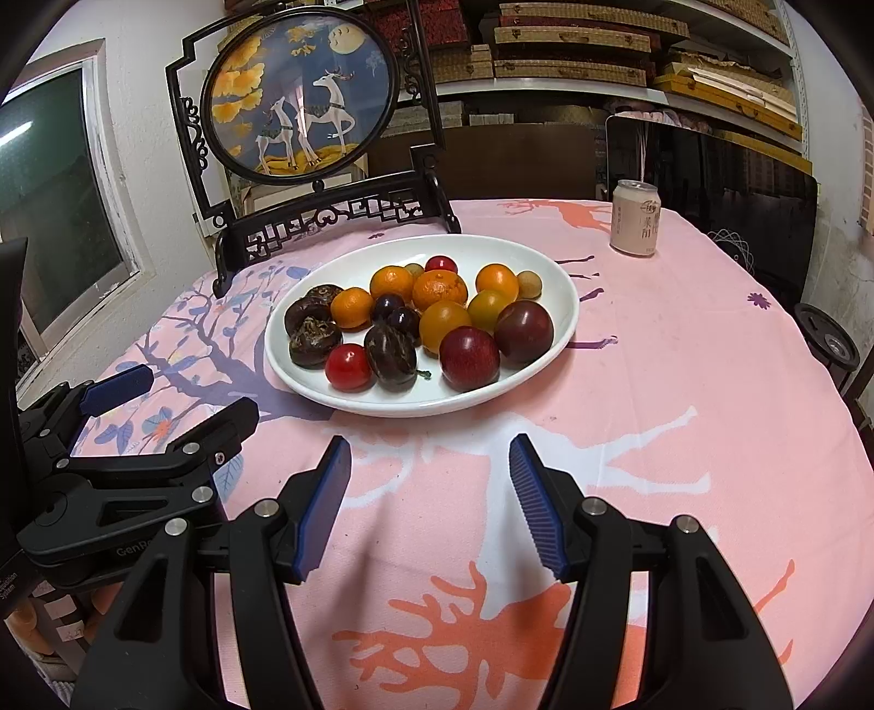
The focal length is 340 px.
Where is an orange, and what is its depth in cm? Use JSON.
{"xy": [438, 284], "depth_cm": 26.2}
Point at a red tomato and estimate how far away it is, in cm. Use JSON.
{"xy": [347, 371], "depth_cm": 21.0}
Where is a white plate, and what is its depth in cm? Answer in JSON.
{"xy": [417, 252], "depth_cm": 36.1}
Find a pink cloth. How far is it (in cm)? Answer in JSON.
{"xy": [687, 395], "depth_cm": 18.0}
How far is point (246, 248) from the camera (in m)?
0.48
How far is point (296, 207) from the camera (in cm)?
45.8
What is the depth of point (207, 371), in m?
0.28
